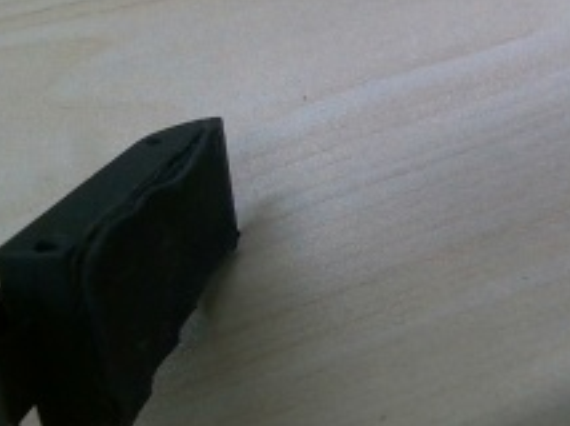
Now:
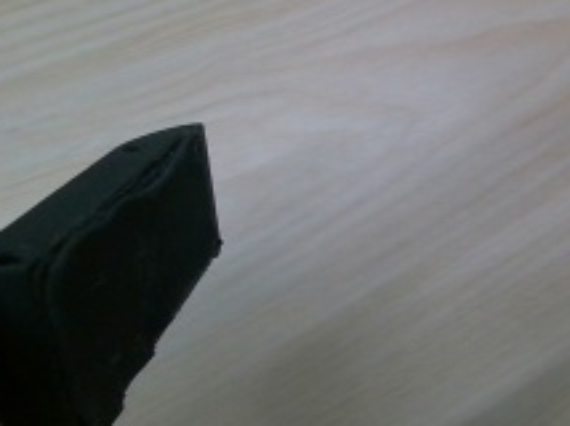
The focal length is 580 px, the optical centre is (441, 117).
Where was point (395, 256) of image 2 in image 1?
out of view
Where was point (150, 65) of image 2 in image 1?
out of view
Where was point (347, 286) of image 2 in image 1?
out of view
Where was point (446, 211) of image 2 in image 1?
out of view
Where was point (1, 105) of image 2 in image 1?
out of view
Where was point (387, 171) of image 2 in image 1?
out of view
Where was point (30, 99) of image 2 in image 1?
out of view
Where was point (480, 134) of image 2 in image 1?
out of view
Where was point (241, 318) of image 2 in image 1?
out of view
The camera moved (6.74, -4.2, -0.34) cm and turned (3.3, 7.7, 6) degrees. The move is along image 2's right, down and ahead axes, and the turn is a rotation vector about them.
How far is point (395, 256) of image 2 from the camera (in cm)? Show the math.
In image 1: out of view, so can't triangulate
Estimated depth ≈ 13.0 cm
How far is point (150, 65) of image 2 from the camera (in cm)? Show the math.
In image 1: out of view, so can't triangulate
Estimated depth ≈ 15.0 cm
